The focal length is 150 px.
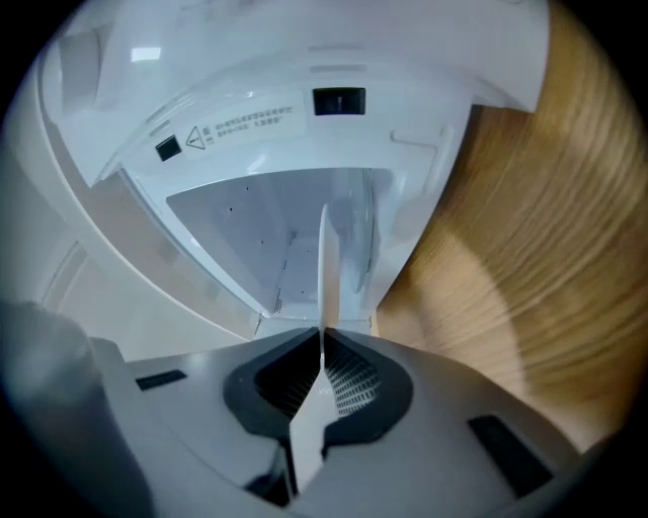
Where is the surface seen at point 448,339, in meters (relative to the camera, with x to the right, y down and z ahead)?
(0.094, 0.063, 0.091)

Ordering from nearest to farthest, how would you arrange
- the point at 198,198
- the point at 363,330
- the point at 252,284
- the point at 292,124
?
the point at 292,124 → the point at 198,198 → the point at 252,284 → the point at 363,330

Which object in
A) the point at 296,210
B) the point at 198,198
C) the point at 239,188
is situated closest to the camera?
the point at 198,198

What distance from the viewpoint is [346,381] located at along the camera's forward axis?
7.6 centimetres

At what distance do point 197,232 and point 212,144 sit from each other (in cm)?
10.1

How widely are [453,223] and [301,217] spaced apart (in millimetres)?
378

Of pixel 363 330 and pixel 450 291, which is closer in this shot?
pixel 450 291

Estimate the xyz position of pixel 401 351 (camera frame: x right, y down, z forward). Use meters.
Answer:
(0.041, 0.051, 0.070)

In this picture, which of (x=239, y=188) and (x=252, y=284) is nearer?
(x=239, y=188)

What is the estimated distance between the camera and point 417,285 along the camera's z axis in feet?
0.485

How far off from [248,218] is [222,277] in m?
0.106

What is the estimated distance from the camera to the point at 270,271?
0.307 m

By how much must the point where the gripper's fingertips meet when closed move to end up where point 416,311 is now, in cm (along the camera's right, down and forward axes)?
(10.6, 0.6, 4.0)

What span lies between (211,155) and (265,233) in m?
0.234

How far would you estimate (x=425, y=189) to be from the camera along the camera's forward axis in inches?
3.29

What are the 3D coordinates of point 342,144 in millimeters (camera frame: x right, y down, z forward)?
(9, -59, 69)

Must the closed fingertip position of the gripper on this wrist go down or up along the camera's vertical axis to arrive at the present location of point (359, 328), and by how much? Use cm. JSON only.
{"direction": "down", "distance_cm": 8.7}

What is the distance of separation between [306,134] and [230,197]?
0.168 m

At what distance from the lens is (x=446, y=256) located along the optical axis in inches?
4.05

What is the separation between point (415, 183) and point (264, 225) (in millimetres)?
278

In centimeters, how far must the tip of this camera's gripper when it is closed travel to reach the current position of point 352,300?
20.2

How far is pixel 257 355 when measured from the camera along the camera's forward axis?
65 mm

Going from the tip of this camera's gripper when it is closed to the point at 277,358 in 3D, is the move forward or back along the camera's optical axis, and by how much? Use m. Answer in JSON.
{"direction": "back", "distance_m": 0.042}

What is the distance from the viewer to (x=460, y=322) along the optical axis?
8.1 cm

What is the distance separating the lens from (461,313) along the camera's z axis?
8.2 cm

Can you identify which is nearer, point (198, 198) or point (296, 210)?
point (198, 198)

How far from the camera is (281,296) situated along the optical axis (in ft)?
1.076
